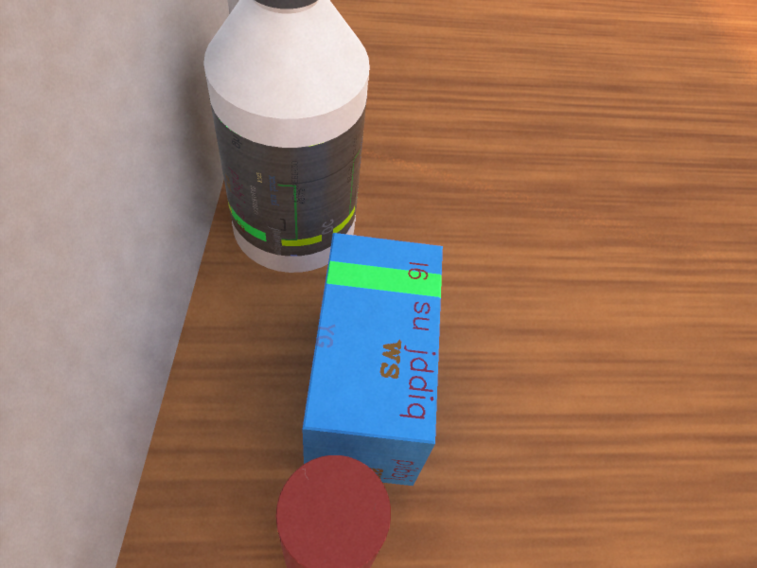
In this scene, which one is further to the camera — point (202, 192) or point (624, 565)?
point (202, 192)

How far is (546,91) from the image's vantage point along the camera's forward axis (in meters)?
0.420

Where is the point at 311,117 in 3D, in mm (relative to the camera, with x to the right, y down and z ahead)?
(-25, -63, 238)

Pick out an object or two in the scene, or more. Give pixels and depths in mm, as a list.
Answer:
- box (377, 357): 239 mm

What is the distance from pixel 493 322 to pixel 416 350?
91 mm

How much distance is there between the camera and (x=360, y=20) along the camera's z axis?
0.442 meters

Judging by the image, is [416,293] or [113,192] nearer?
[113,192]

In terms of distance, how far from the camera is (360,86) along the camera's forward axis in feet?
0.813

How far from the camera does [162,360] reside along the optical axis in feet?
0.908

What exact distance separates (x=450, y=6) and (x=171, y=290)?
0.312 meters

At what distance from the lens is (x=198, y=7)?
0.270m

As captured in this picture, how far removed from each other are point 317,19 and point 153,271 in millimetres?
116

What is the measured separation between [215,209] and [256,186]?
79mm

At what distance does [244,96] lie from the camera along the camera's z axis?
9.24 inches

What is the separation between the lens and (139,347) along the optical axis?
9.64 inches

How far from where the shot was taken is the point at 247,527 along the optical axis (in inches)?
10.17

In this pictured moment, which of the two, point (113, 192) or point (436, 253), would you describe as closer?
point (113, 192)

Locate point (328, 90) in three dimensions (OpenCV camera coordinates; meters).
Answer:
(-0.019, -0.073, 0.237)
